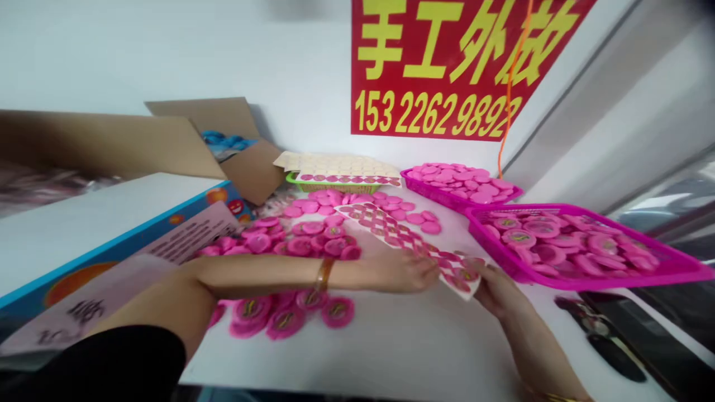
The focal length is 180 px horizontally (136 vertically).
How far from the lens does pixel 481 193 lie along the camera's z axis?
50.2cm

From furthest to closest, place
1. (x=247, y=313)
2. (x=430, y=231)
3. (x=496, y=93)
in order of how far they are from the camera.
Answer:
(x=496, y=93), (x=430, y=231), (x=247, y=313)

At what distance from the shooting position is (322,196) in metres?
0.61

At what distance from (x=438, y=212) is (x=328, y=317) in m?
0.47

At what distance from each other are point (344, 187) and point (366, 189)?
3.13 inches

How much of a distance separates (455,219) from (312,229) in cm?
43.3

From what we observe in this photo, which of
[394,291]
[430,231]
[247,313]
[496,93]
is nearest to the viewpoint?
[394,291]

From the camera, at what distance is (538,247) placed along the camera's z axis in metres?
0.37

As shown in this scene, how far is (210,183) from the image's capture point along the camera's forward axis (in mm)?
466

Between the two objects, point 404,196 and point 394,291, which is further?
point 404,196

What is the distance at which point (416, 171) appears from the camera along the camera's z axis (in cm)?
65.3

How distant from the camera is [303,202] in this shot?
57.8cm

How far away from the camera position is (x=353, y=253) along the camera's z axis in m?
0.40

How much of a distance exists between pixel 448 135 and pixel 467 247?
56.3cm

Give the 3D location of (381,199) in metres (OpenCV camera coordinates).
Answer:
(0.071, -0.003, 0.634)

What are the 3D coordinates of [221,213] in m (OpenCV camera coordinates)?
(-0.317, 0.041, 0.398)

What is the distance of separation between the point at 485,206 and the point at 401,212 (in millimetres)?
230

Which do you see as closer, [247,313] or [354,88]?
[247,313]

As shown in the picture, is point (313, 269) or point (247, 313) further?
point (247, 313)

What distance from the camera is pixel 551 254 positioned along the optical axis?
1.149 feet

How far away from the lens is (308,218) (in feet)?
1.76

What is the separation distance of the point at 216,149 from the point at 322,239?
43.7cm

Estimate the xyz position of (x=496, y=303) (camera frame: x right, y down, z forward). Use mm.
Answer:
(204, 208, 264)
